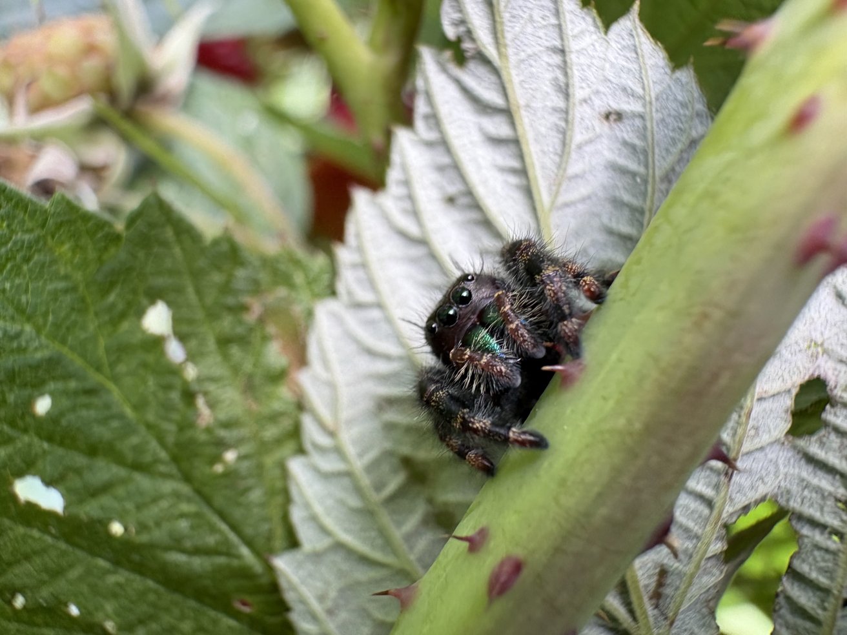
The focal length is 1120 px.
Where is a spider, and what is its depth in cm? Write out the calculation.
Pixel: (502, 347)
Edge pixels: (448, 447), (553, 252)
Span in pixels = √((553 - 448)² + (447 - 252)²) = 221 px
Physical span ≈ 1.0 cm
Distance from the camera = focal length · physical span / span in pixels = 1120 · 1.0 / 221 = 5.1 cm
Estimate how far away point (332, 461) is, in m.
0.06
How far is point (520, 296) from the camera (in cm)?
5.1
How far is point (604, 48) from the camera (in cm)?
5.2
